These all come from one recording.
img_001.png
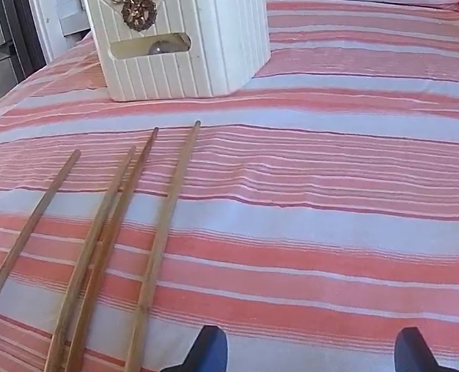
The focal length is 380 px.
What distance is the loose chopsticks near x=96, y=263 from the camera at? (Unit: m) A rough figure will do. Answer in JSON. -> {"answer_m": 0.19}
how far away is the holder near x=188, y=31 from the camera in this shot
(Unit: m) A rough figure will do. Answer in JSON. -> {"answer_m": 0.31}
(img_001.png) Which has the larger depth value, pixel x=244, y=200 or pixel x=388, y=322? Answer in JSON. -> {"answer": "pixel x=244, y=200"}
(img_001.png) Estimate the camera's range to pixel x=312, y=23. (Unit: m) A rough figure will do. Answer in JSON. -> {"answer_m": 0.50}
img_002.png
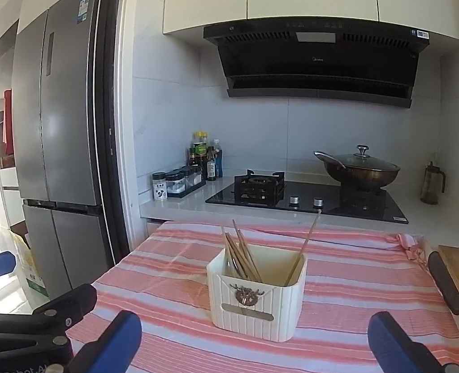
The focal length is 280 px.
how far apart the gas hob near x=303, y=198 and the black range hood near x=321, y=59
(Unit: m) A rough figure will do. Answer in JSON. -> {"answer_m": 0.61}
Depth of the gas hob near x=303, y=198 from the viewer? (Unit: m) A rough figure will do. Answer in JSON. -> {"answer_m": 1.06}
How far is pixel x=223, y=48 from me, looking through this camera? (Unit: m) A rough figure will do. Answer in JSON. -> {"answer_m": 1.15}
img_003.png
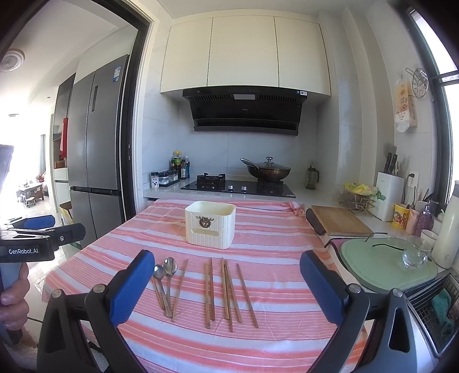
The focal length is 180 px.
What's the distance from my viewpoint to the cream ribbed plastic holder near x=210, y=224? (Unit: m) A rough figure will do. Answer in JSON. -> {"answer_m": 0.56}
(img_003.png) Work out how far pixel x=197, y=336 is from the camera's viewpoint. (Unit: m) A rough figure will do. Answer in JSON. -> {"answer_m": 0.25}
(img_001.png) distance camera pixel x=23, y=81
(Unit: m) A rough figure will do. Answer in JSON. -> {"answer_m": 0.63}
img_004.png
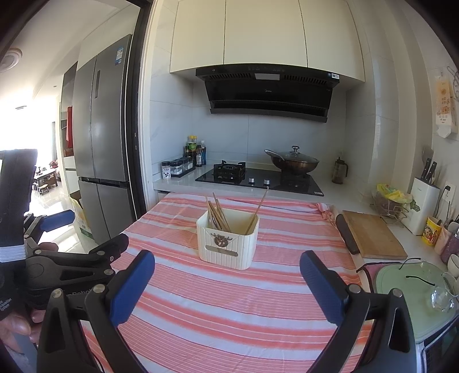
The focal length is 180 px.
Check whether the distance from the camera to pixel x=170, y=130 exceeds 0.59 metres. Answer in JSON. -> {"answer": true}
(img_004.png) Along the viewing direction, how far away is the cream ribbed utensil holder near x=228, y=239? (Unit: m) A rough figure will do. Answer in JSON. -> {"answer_m": 0.44}
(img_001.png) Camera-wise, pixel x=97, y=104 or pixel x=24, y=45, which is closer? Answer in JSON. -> {"answer": "pixel x=97, y=104"}
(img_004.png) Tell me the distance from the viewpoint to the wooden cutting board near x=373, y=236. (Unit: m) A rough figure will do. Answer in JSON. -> {"answer_m": 0.45}
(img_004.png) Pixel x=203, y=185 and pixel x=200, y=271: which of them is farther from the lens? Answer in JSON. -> {"answer": "pixel x=203, y=185"}
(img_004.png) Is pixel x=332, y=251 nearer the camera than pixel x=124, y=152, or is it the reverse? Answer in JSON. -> {"answer": "pixel x=332, y=251"}
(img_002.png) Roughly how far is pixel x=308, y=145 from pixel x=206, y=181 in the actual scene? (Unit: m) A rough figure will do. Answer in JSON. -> {"answer_m": 0.54}
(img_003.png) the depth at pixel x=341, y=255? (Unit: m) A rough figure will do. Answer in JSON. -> {"answer_m": 0.41}
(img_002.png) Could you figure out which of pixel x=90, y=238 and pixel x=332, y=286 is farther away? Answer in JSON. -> {"answer": "pixel x=90, y=238"}
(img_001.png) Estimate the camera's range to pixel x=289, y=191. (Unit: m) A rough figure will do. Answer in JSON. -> {"answer_m": 0.21}
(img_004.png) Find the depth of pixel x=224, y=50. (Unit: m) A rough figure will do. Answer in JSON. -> {"answer_m": 0.79}
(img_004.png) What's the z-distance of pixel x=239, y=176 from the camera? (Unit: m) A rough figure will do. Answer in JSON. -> {"answer_m": 1.12}
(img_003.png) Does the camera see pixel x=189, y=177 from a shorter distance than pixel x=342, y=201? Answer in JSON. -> {"answer": false}
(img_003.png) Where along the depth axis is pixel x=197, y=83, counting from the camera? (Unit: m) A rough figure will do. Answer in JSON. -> {"answer_m": 1.05}
